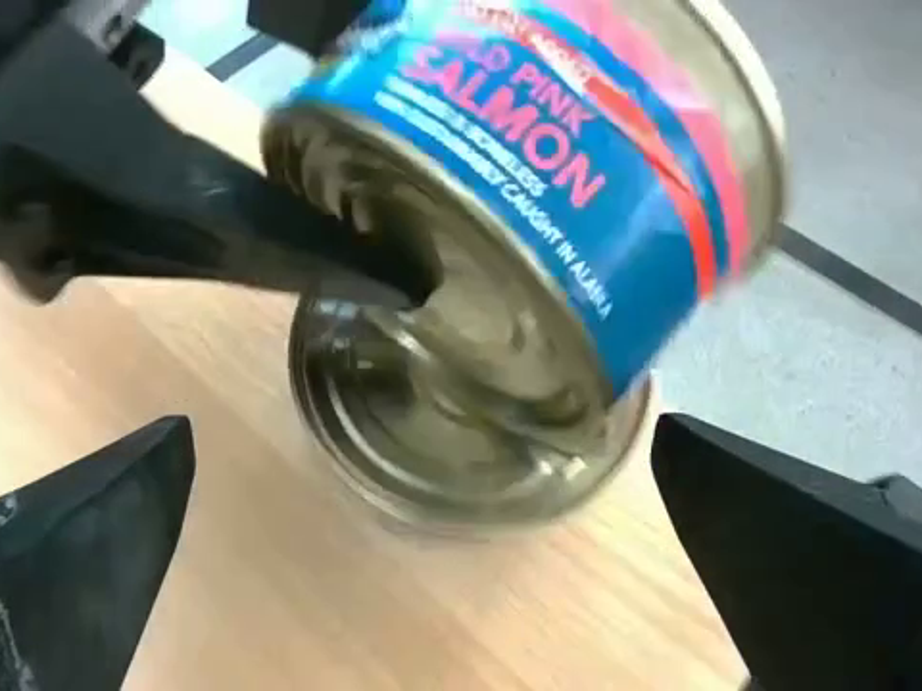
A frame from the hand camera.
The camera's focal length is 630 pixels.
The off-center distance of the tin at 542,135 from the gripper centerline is 0.011 meters to the right.
